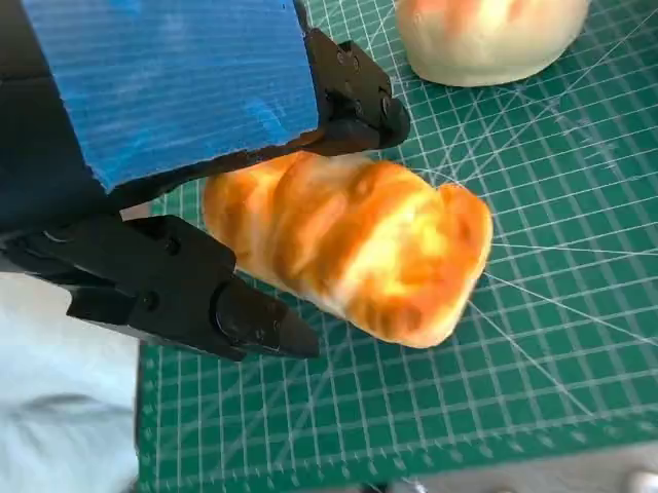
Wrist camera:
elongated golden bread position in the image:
(350, 248)
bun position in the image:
(483, 35)
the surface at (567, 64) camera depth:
18 centimetres
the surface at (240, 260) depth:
14 centimetres
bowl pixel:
Not in the image
